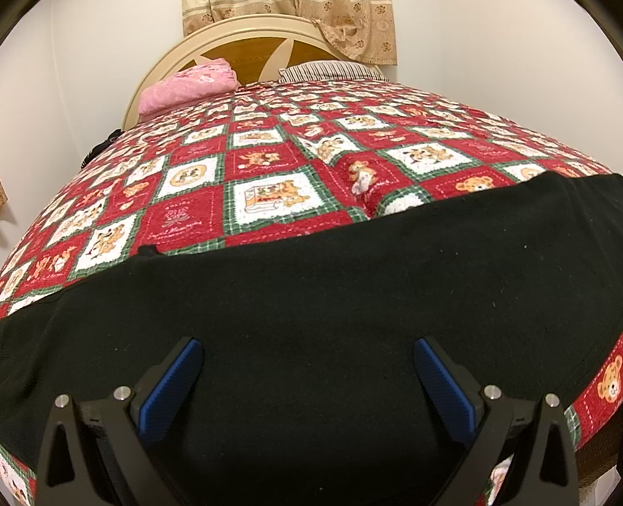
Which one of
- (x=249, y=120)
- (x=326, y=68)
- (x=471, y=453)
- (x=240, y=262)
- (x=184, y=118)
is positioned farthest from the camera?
(x=326, y=68)

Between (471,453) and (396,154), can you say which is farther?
(396,154)

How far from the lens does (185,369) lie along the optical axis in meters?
0.083

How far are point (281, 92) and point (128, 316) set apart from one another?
2.905 ft

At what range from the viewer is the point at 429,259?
4.94 inches

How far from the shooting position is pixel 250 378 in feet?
0.300

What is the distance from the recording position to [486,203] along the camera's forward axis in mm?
150

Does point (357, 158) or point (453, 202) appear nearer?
point (453, 202)

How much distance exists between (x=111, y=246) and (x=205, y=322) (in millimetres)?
161

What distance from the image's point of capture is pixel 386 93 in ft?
2.146

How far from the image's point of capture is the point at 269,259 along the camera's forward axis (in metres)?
0.131

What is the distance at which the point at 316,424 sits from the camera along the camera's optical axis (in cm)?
7.6

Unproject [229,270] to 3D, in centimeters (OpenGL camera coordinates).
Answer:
(-4.3, -0.9, -12.7)

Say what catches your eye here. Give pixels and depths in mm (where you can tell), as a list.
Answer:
- pink folded blanket (189, 86): 940 mm
- headboard (239, 39)
- striped pillow (330, 70): 1102 mm

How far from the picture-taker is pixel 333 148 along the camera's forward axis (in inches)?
10.93

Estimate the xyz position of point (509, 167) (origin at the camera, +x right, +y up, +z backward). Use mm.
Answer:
(194, 87, -183)

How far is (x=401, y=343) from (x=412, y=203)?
0.110 m

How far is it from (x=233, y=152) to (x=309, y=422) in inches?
12.20
